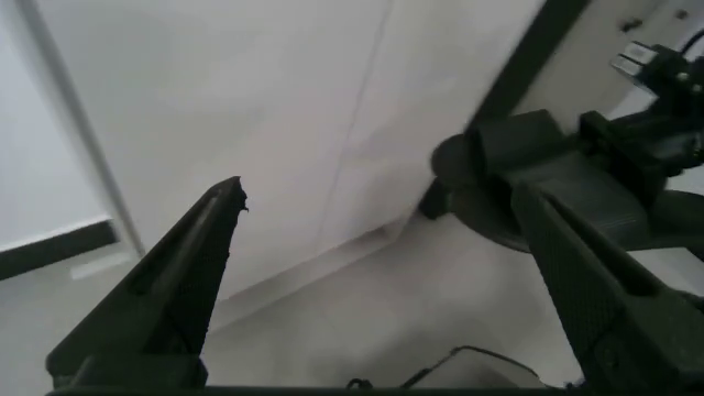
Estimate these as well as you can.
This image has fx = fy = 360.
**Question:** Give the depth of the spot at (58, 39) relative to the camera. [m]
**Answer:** 0.144 m

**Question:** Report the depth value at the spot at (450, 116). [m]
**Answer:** 0.425 m

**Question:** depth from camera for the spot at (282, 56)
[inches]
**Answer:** 8.6 in

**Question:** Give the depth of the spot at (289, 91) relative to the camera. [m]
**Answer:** 0.243 m

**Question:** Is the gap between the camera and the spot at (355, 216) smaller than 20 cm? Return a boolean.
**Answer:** False

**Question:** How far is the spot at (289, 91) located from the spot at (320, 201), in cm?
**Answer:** 15.5 cm

